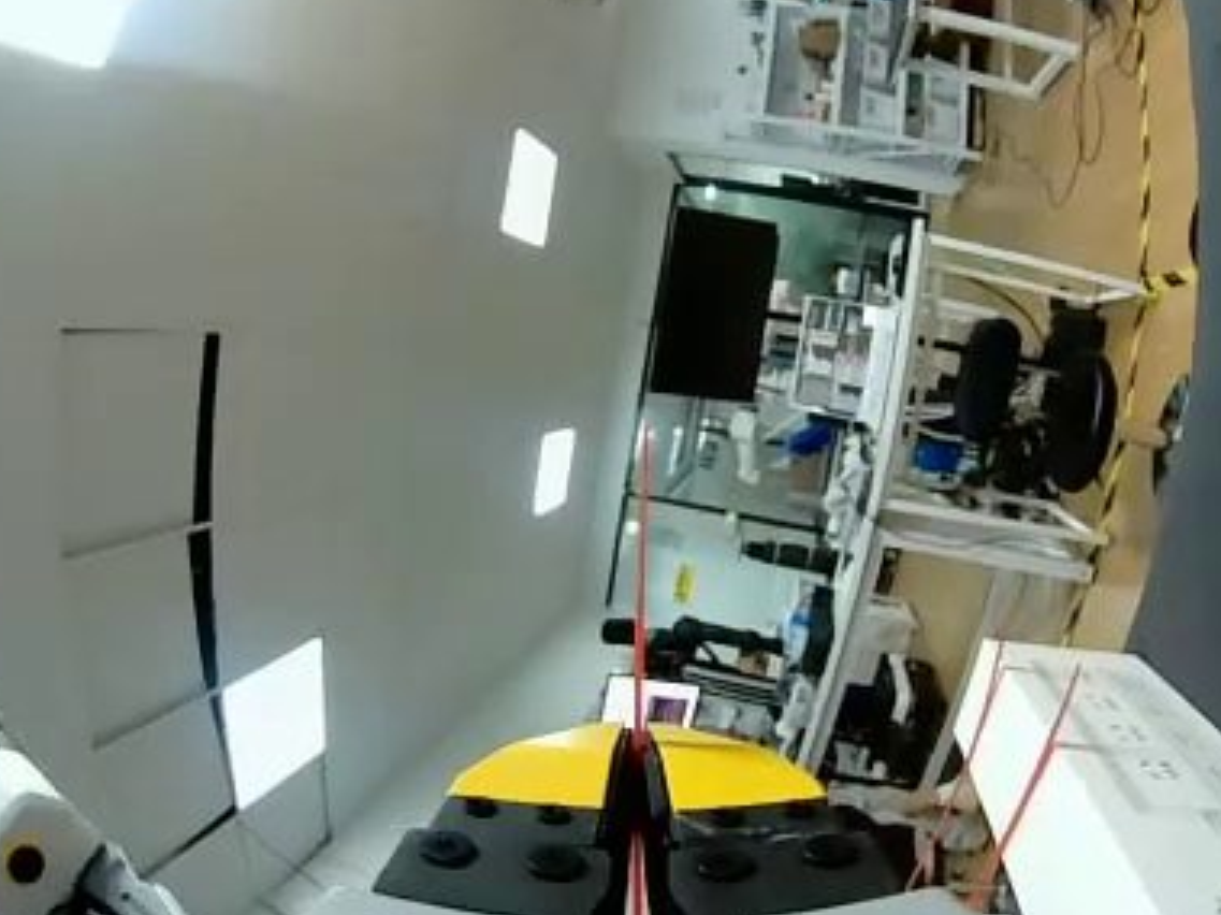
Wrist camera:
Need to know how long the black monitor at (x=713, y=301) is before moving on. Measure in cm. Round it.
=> About 60 centimeters.
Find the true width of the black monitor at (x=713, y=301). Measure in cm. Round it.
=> About 35 centimeters.
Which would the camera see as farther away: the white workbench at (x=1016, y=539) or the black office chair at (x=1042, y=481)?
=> The black office chair.
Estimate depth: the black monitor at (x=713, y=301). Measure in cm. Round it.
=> About 215 centimeters.
